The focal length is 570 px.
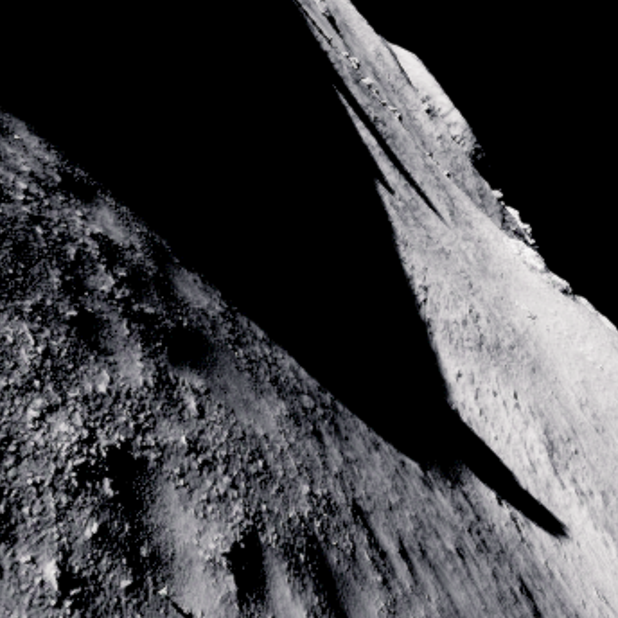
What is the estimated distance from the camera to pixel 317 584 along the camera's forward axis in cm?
439

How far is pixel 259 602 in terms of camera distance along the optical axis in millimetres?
3555

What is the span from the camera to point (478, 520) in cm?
1635

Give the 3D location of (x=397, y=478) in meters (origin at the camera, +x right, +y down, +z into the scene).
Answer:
(1.76, 3.36, 10.77)

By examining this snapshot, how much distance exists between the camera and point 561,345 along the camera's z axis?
206 ft

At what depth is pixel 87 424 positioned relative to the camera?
346cm

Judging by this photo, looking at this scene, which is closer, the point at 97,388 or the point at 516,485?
the point at 97,388

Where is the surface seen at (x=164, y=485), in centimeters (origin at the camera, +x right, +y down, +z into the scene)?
(-90, 115, 364)

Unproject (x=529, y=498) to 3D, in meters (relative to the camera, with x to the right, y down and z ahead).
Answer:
(10.80, 9.35, 26.31)

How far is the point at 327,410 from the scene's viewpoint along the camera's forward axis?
374 inches

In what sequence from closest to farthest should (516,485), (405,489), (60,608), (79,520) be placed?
(60,608)
(79,520)
(405,489)
(516,485)

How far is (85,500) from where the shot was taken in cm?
298

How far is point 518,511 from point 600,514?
1288 centimetres

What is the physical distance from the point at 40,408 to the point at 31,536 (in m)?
0.85

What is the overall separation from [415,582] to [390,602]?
1422 millimetres

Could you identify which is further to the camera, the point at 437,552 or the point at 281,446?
the point at 437,552

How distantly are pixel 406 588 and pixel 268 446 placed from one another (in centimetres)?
252

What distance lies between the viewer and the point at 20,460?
9.29 ft

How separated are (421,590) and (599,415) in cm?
5423

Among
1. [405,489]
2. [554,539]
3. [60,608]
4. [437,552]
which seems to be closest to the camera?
[60,608]

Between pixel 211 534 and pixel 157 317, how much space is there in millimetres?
2438

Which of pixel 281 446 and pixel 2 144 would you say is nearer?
pixel 2 144

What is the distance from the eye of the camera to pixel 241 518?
4141mm
